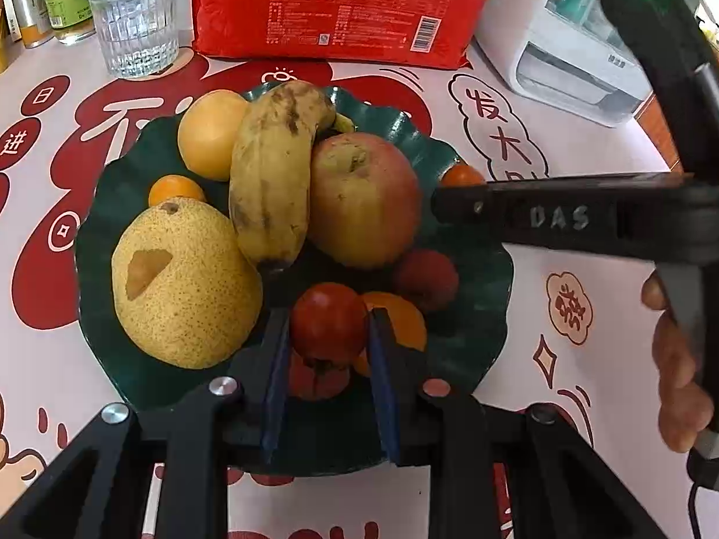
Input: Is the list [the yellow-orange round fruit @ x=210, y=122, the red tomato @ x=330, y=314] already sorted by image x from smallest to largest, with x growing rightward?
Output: yes
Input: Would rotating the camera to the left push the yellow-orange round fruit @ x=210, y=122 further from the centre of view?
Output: no
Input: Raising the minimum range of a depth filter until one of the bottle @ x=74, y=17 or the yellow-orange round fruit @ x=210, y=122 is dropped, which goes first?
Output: the yellow-orange round fruit
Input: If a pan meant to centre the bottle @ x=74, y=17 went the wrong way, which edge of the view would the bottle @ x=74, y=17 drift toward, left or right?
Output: left
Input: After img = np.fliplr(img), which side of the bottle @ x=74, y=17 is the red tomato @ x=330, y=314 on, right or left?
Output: left
